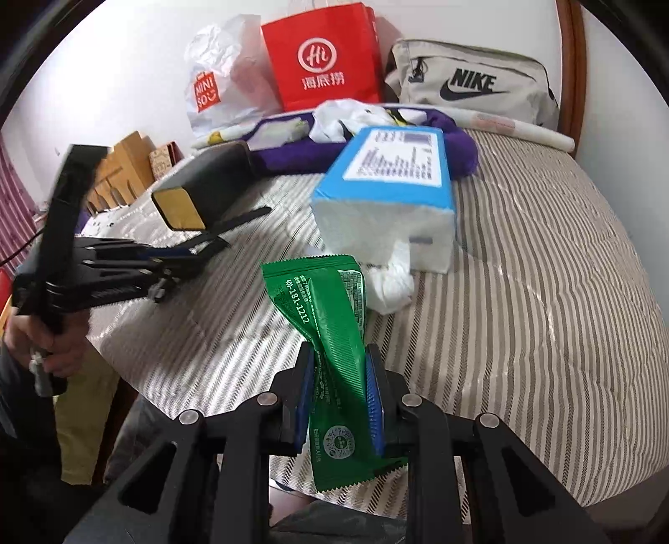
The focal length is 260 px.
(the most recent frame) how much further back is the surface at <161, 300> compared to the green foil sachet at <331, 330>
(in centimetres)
9.0 cm

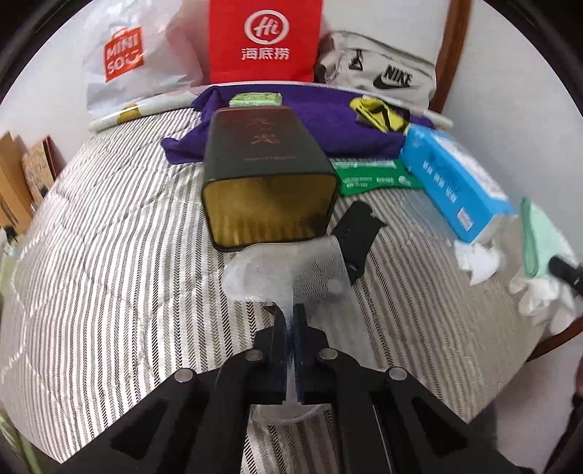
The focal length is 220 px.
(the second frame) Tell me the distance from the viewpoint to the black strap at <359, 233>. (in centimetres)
17.5 cm

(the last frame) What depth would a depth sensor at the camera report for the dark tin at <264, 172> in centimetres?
11.0 cm

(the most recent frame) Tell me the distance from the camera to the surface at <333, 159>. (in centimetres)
23.9 cm

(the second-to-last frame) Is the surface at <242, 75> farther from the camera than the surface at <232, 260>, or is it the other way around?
the surface at <242, 75>

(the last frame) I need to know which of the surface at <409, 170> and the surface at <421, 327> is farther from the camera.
the surface at <409, 170>

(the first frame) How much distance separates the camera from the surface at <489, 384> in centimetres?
12.1 cm

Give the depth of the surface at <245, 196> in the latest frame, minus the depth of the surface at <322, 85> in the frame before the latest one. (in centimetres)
-31.5 cm

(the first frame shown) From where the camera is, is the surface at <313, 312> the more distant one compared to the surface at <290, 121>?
no

